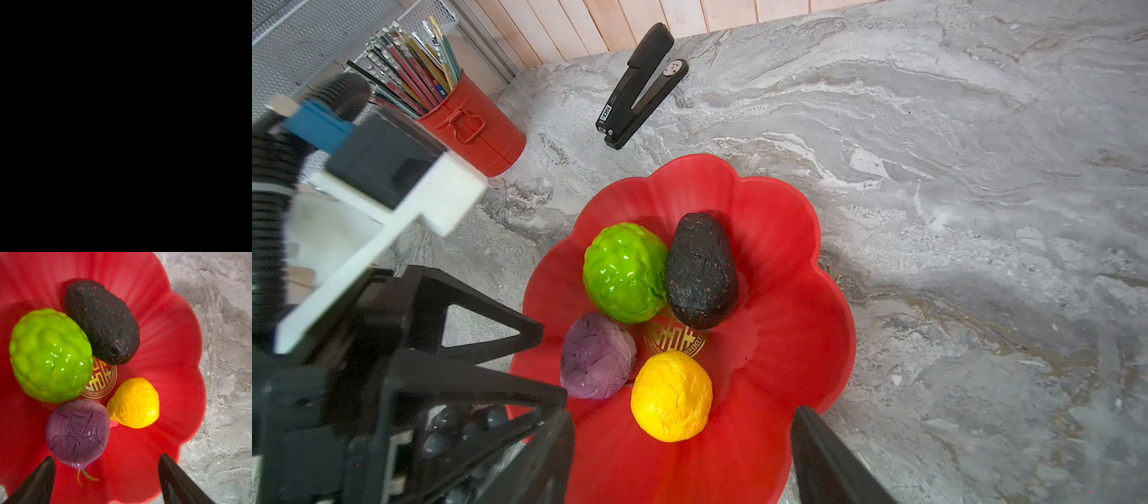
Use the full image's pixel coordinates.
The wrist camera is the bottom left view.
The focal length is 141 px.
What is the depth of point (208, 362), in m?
0.24
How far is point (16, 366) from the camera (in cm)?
9.8
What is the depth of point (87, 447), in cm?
11.3
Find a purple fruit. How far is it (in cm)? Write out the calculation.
Position in the image: (78, 433)
Opposite edges: (46, 425), (107, 440)
Apparent size = √((107 − 46)² + (440 − 425)²) = 63 px
Actual size ≈ 5.3 cm
Distance = focal length × actual size ÷ apparent size = 141 × 5.3 ÷ 63 = 11.9 cm
